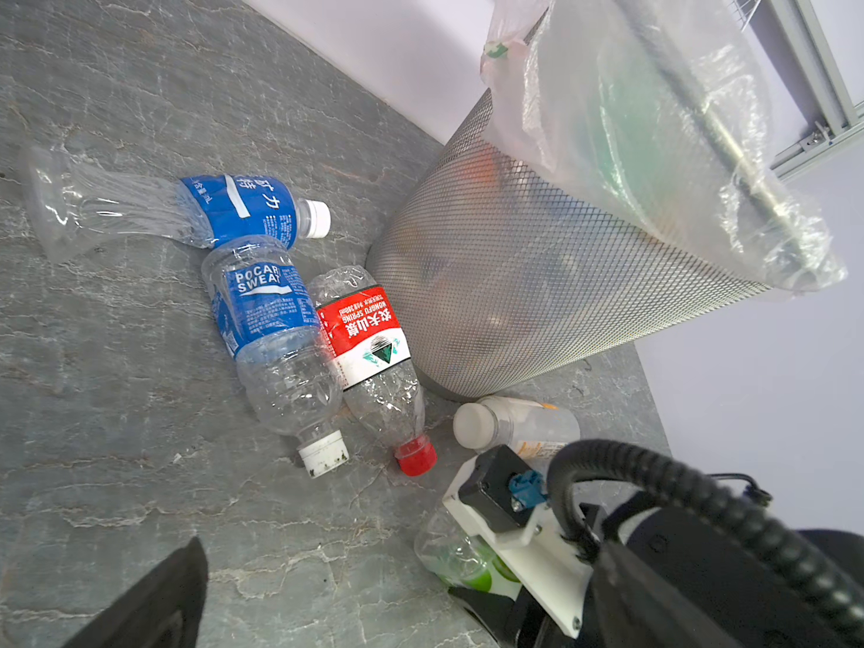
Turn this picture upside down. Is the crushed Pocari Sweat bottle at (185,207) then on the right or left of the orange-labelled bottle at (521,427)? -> Right.
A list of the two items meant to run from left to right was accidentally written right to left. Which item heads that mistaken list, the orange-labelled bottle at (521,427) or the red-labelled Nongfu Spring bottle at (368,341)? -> The orange-labelled bottle.
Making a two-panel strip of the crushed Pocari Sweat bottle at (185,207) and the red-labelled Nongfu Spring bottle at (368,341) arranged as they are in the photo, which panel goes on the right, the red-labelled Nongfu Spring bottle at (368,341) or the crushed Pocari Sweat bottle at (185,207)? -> The red-labelled Nongfu Spring bottle.
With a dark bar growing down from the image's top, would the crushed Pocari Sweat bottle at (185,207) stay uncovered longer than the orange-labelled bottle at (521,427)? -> No.
